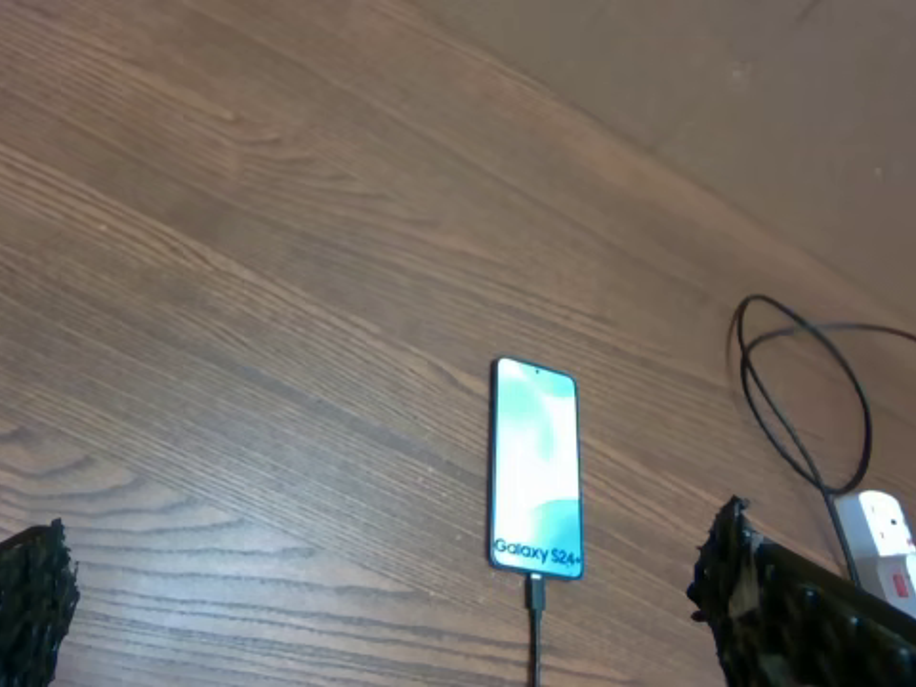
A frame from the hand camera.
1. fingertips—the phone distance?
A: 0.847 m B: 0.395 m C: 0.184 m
B
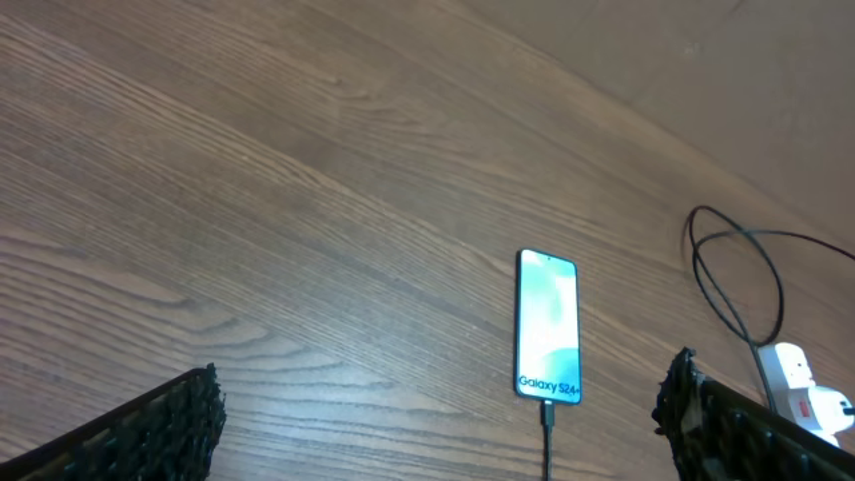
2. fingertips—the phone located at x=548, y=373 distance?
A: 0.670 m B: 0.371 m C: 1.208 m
B
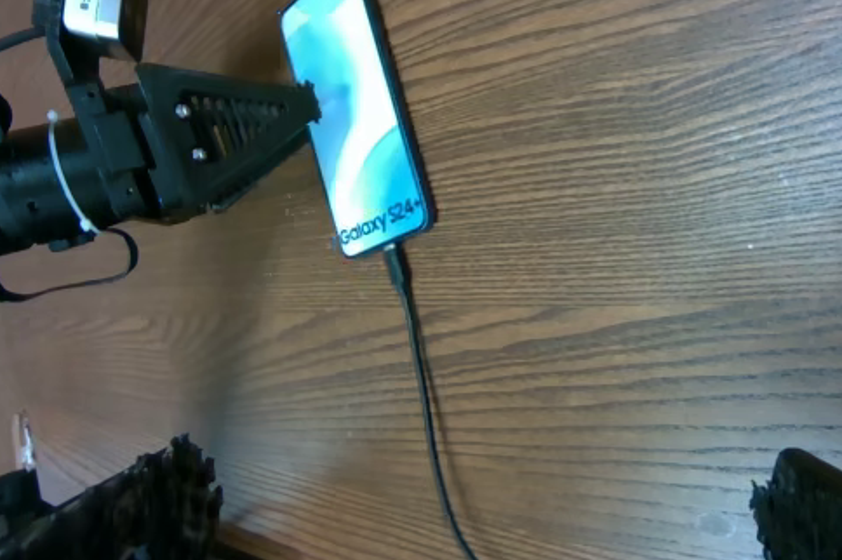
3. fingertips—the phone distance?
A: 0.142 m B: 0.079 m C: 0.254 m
C
